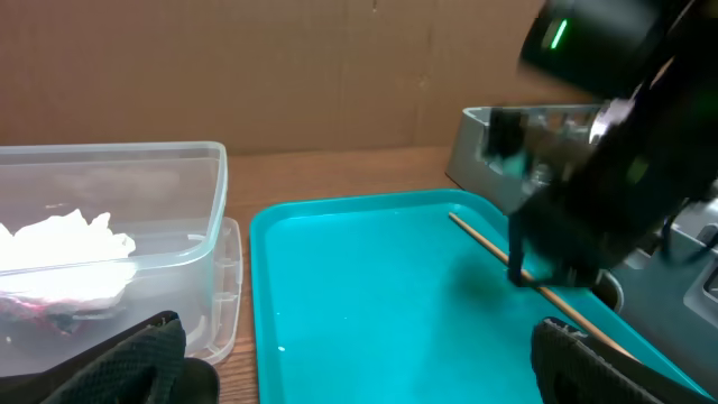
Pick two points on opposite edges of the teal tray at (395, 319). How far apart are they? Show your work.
True size: about 26.8 cm
Edges: (253, 300), (540, 295)
Apparent size = sqrt((540 - 253)^2 + (300 - 295)^2) = 287 px
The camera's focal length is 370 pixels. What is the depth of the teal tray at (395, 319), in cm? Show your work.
Distance from the camera = focal length * true size / apparent size = 370 * 26.8 / 287 = 34.6 cm
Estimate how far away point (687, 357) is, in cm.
28.4
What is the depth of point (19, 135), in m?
0.504
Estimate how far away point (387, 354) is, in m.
0.285
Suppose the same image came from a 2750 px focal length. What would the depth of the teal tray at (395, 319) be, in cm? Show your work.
Distance from the camera = focal length * true size / apparent size = 2750 * 26.8 / 287 = 256.8 cm
